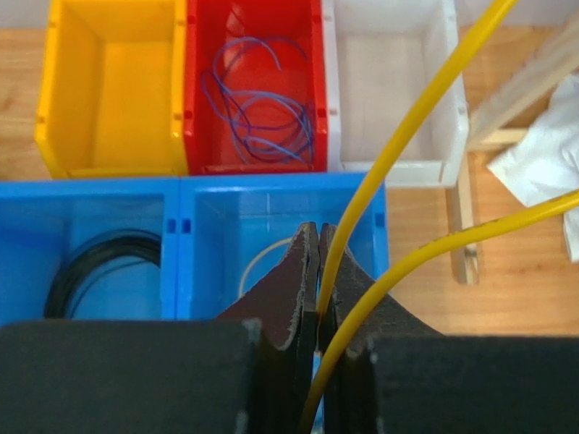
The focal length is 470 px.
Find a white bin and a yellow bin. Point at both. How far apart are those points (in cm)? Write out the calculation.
White bin: at (388, 22), depth ≈ 47.4 cm
Yellow bin: at (111, 96), depth ≈ 47.5 cm
Offset across the image ≈ 29.1 cm
Depth offset = 47.5 - 47.4 = 0.1 cm
Distance = sqrt(offset across the image^2 + depth offset^2) = sqrt(29.1^2 + 0.1^2) = 29.1 cm
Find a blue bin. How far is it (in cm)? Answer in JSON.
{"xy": [224, 201], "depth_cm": 37.6}
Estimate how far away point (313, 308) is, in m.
0.09
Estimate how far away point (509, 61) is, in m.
0.50
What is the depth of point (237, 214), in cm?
43.5
